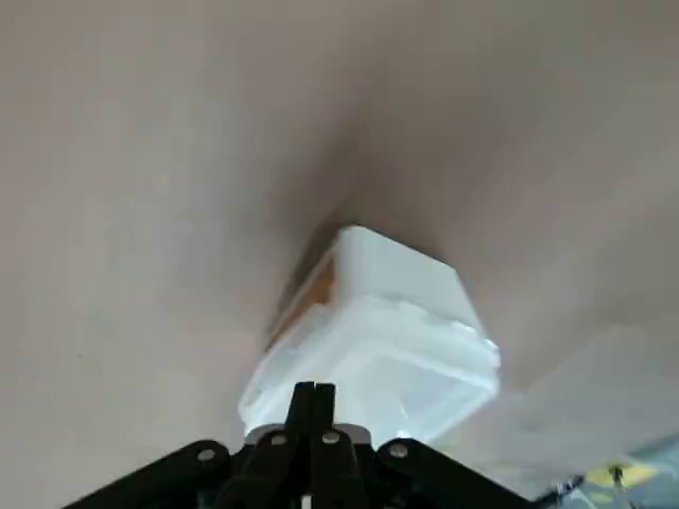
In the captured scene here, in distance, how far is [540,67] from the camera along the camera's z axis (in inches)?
11.48

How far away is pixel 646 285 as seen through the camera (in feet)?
1.444

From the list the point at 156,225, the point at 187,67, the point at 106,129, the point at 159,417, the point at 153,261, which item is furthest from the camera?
the point at 159,417

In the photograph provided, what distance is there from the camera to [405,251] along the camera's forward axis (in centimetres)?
37.8

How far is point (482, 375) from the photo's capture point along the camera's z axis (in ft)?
1.019

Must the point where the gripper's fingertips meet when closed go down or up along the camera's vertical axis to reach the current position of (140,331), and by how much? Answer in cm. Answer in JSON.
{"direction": "down", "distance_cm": 3.0}

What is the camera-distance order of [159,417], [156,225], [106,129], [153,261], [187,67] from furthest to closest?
[159,417] > [153,261] > [156,225] > [106,129] > [187,67]

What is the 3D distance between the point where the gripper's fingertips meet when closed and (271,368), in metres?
0.224

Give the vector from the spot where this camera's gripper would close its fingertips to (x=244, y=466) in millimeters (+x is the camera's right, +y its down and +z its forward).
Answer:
(-15, -2, -54)

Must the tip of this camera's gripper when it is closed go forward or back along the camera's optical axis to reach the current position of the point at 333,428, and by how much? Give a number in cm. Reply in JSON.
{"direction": "back", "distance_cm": 4.3}

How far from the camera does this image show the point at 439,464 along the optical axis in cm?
9.5

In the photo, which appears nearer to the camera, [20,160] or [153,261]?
[20,160]

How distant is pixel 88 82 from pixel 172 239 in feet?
0.465

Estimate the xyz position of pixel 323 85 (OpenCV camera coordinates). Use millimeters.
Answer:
(-13, -123, 294)

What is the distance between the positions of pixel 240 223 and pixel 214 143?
0.252ft

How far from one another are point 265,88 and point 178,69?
0.060 metres

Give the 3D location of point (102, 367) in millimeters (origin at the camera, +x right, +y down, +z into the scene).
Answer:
(-291, 136, 498)

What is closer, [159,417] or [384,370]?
[384,370]

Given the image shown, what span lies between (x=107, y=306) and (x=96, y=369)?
0.404ft

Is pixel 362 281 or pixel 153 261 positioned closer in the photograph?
pixel 362 281

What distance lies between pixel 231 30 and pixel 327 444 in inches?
10.47

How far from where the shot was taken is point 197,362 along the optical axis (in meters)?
0.498

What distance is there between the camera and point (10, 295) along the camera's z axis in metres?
0.414

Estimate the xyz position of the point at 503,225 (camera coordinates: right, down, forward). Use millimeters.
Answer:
(151, -29, 381)

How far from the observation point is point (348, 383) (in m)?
0.311

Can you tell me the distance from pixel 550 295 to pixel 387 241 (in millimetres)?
205

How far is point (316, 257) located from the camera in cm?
39.8
